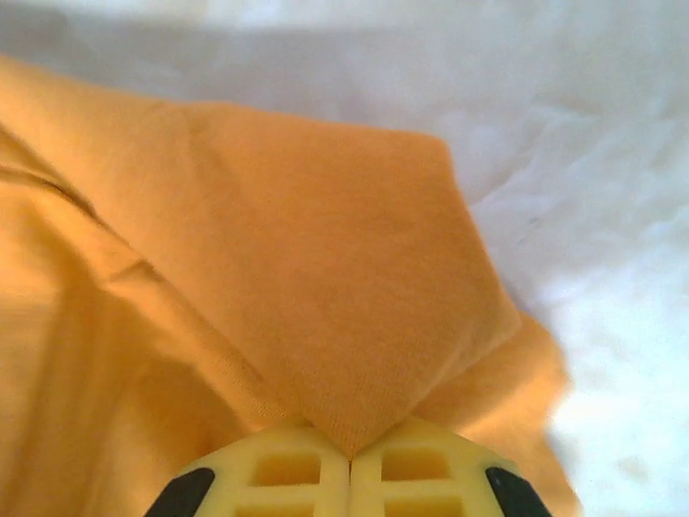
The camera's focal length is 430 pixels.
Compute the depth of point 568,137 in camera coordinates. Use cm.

around 13.9 cm

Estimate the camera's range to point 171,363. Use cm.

around 13.4 cm

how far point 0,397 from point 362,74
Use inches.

around 6.0 in

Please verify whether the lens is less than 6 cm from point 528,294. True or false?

false

